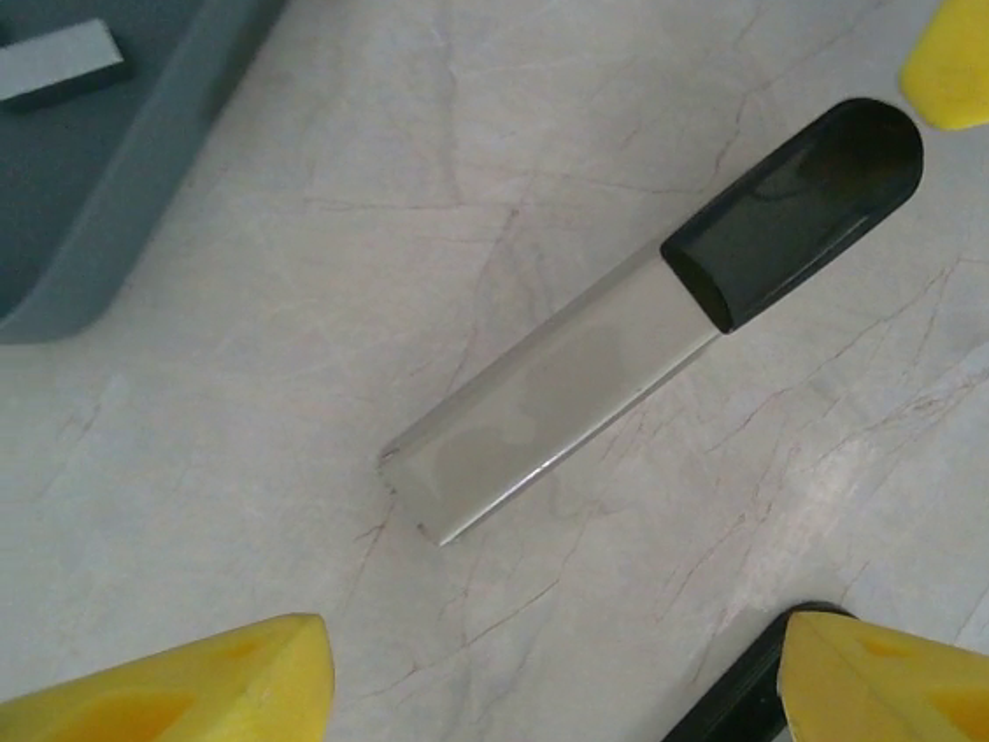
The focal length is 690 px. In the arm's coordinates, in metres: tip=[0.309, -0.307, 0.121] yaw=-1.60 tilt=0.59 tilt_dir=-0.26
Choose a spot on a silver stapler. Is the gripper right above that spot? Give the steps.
Silver stapler: pixel (562, 386)
Where the gripper would land: (500, 559)
Offset right in the image: about 0.011 m
Offset up in the image: about 0.042 m
Image right, in the arm's axes = (cos(yaw), sin(yaw)) = (cos(-1.60), sin(-1.60)) = (-0.029, -1.000)
Image up, in the arm's axes = (-sin(yaw), cos(yaw)) = (1.000, -0.029)
Move = offset right * image right + offset up * image up = 0.011 * (-0.029, -1.000) + 0.042 * (1.000, -0.029) = (0.042, -0.012) m
Goal = tip + move = (0.309, -0.307) + (0.042, -0.012) = (0.351, -0.319) m
Distance to move = sqrt(0.042^2 + (-0.012)^2) = 0.044 m
Lined up (within 0.02 m)? 0.044 >= 0.02, so no
